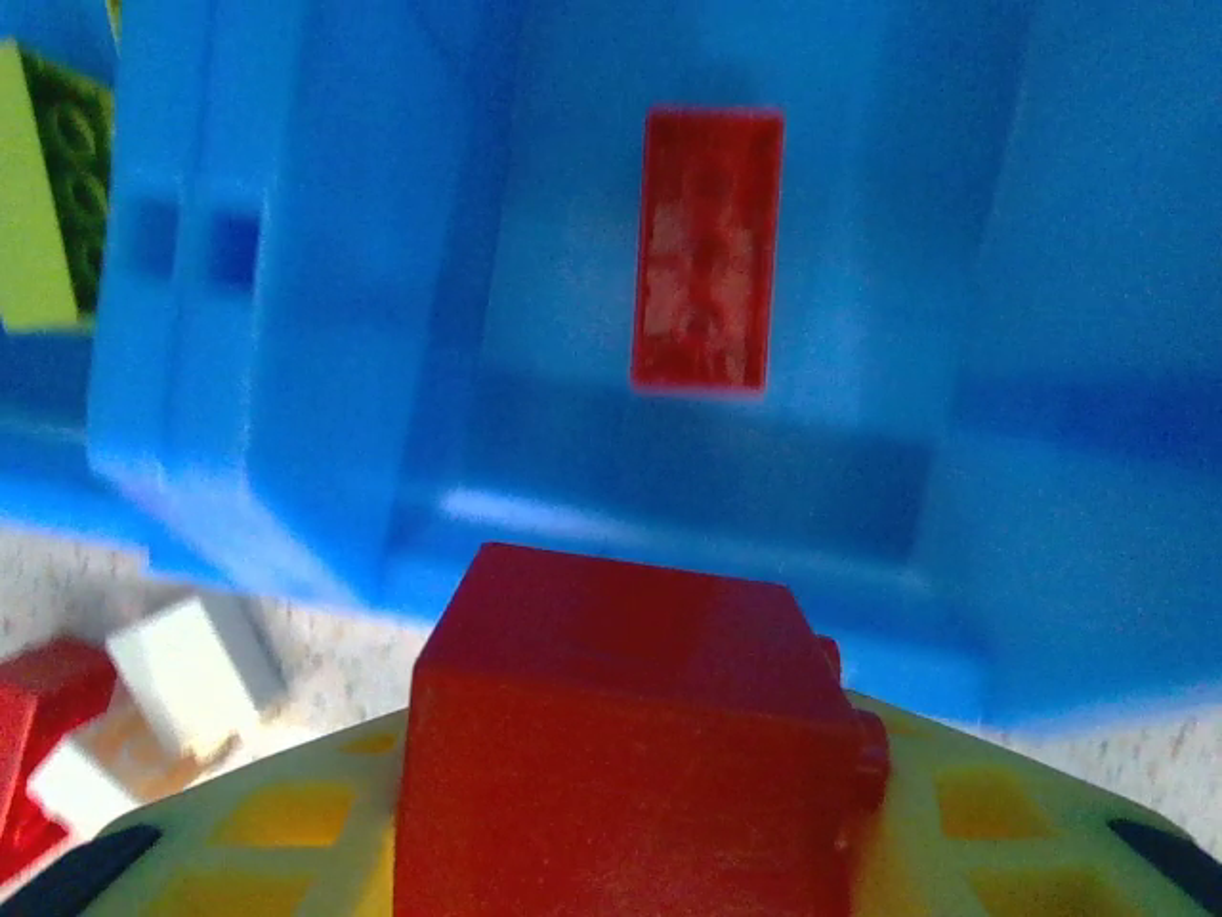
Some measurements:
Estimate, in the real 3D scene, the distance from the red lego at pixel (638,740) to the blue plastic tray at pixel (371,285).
~0.096 m
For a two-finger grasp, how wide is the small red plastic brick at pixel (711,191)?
~0.031 m
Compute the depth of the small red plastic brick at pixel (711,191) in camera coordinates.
~0.174 m
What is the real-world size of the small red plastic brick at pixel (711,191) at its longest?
~0.064 m
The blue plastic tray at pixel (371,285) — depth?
~0.130 m
